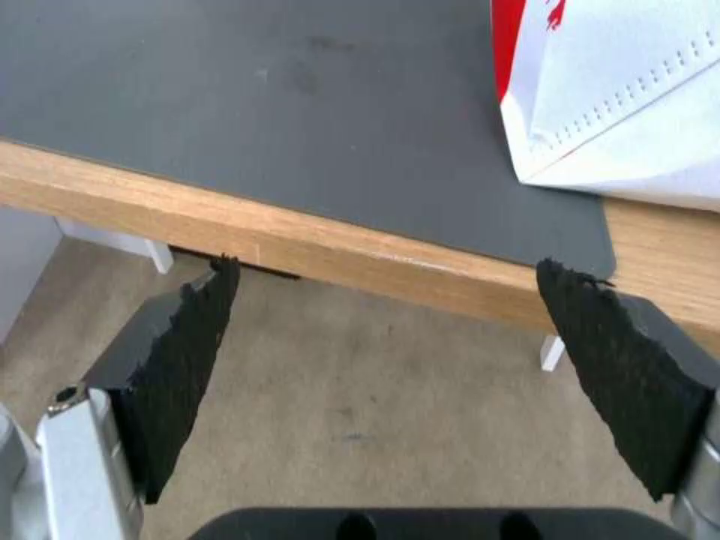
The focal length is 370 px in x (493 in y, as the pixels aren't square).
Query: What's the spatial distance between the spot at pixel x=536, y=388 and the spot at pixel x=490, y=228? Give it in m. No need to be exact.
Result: 0.94 m
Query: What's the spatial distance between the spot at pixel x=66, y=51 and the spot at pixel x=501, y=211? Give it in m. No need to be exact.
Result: 0.40 m
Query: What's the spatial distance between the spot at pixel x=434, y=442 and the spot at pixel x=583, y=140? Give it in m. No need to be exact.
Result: 0.81 m
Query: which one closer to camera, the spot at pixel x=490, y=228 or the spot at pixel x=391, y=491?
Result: the spot at pixel x=490, y=228
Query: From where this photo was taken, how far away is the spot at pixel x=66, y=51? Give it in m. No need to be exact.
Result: 0.34 m
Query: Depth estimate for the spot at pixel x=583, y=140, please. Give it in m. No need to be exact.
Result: 0.21 m
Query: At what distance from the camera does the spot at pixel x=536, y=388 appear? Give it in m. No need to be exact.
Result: 1.02 m
